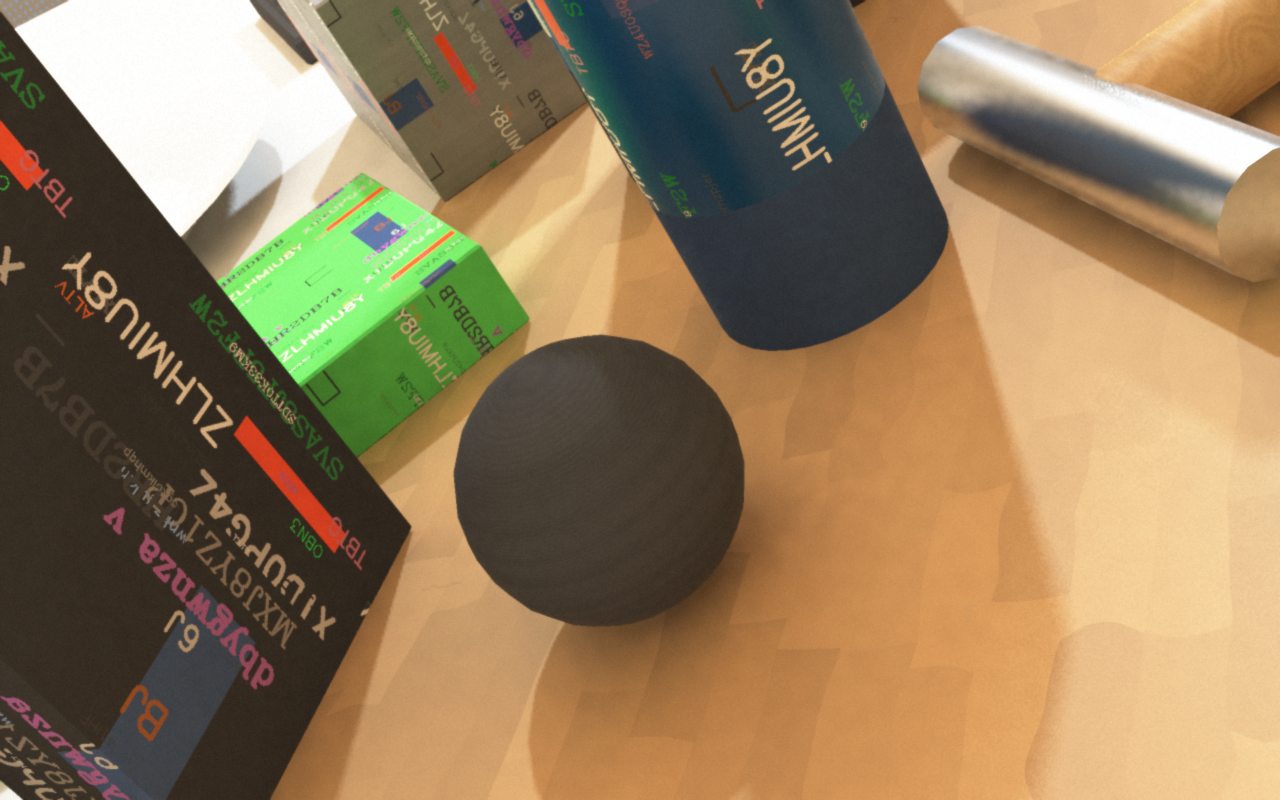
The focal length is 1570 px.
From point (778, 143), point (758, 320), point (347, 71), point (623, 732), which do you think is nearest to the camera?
point (623, 732)

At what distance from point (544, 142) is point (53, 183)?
231mm

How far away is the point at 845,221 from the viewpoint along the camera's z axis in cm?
34.0

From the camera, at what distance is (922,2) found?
46.1cm

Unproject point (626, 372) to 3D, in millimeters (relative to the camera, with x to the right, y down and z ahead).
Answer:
(-2, -5, 288)

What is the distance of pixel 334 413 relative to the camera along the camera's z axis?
16.20 inches

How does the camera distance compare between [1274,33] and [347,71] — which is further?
[347,71]

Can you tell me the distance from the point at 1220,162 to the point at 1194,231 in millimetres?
14

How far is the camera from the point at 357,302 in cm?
42.5

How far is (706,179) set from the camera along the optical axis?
13.11 inches

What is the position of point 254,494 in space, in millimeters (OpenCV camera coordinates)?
(-83, 20, 338)

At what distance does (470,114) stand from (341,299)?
10.5 cm

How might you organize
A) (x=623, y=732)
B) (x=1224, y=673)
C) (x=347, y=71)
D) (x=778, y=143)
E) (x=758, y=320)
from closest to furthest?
(x=1224, y=673)
(x=623, y=732)
(x=778, y=143)
(x=758, y=320)
(x=347, y=71)

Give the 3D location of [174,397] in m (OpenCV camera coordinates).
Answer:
(-0.096, -0.001, 0.323)

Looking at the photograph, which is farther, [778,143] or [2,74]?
[778,143]

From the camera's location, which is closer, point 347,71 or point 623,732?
point 623,732

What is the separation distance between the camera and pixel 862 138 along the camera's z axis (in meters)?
0.34

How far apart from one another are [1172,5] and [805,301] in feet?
0.43

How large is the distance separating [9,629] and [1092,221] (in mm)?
235

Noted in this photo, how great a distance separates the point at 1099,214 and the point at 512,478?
14.8cm

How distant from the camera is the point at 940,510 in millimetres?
297

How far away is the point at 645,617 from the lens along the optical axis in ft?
0.98

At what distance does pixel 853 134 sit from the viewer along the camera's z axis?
1.095 feet
